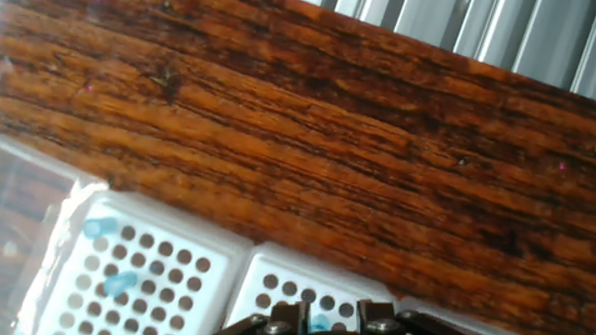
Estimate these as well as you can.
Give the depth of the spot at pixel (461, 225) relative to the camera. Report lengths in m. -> Close to 0.347 m.
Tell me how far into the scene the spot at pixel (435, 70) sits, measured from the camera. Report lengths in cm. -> Depth: 35.1 cm.
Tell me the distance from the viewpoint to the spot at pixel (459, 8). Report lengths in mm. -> Roughly 353 mm.
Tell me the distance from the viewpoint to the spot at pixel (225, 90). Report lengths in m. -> Depth: 0.360 m.
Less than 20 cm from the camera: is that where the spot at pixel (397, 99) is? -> Nope
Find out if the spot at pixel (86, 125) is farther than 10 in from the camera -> Yep
